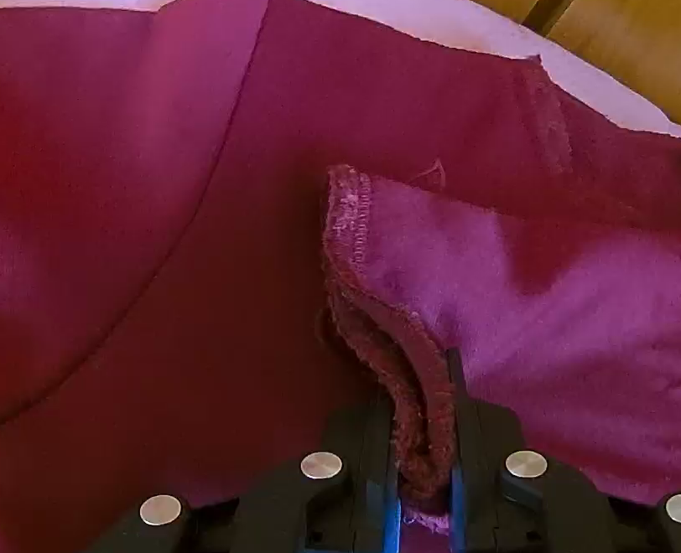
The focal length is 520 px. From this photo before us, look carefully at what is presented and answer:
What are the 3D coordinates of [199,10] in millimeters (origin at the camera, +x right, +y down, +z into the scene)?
(-50, -86, 152)

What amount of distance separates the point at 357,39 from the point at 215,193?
86 mm

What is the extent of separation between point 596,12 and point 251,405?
0.361 meters

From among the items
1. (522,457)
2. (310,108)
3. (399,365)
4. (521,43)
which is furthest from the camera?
(521,43)

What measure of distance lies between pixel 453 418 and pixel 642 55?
375mm

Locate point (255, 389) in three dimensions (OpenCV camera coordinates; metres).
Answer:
(-0.021, 0.027, 0.120)

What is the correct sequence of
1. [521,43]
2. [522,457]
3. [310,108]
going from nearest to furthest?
[522,457] → [310,108] → [521,43]

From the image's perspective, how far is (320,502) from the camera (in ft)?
0.248

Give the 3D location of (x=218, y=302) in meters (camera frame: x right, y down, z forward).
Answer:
(-0.030, 0.007, 0.125)

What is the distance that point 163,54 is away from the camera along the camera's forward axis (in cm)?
14.6

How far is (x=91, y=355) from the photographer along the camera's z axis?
0.353 ft

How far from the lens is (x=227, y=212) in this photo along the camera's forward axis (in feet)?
0.437

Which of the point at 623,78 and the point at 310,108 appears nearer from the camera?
the point at 310,108

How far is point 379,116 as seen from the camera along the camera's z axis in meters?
0.169

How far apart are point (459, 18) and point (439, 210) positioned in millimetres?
193

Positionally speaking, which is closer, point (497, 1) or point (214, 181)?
point (214, 181)

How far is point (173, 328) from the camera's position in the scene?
0.387ft

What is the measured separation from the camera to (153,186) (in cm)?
12.6

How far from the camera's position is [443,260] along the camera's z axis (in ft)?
0.450

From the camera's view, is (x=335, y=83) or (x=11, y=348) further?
(x=335, y=83)

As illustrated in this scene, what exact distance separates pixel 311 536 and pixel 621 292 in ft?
0.421

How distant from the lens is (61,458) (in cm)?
9.6

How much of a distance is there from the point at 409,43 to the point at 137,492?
0.180 m
